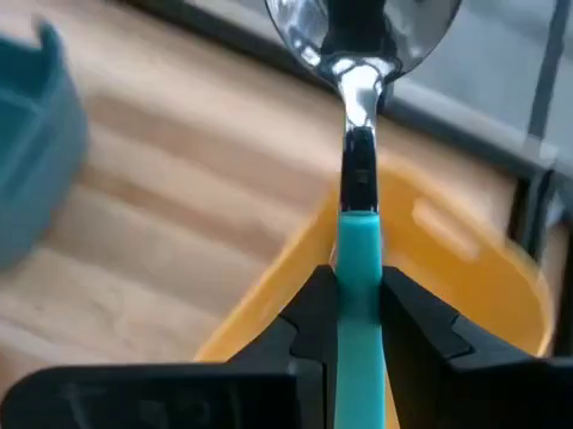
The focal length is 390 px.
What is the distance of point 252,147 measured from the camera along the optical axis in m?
0.289

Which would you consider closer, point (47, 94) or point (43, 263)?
point (47, 94)

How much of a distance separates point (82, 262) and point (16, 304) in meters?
0.041

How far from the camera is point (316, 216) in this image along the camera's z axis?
0.225 metres

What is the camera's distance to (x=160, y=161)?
0.278 metres

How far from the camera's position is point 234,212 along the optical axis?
27.4 cm

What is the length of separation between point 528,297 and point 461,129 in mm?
147

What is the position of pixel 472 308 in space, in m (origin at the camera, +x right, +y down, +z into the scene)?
(0.117, 0.059, 0.234)

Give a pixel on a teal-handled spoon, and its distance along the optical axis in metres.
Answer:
(353, 192), 0.096 metres

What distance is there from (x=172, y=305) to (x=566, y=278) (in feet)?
0.958

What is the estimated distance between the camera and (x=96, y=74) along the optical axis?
0.953ft

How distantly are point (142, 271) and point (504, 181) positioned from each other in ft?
0.921

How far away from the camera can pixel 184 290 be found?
0.842 feet

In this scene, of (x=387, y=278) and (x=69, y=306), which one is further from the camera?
(x=69, y=306)

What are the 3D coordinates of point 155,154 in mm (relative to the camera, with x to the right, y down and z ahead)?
(-90, -42, 279)

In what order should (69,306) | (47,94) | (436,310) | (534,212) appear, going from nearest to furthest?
(436,310)
(47,94)
(69,306)
(534,212)

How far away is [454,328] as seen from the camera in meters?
0.067

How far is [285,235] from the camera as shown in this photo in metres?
0.273
